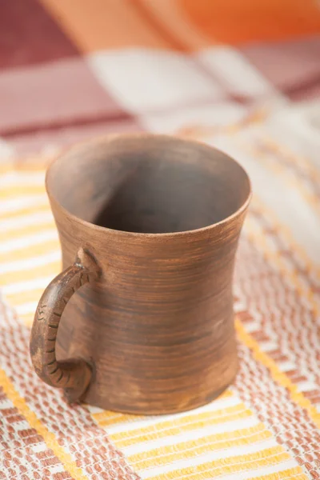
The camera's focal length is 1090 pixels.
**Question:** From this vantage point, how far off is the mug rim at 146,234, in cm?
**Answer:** About 45 cm.

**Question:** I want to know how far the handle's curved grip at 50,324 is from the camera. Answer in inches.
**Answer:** About 18 in.

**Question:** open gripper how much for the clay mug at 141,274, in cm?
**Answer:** About 8 cm.

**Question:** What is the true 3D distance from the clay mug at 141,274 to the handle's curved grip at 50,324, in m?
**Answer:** About 0.04 m.

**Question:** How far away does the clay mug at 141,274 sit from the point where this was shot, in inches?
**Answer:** About 18 in.

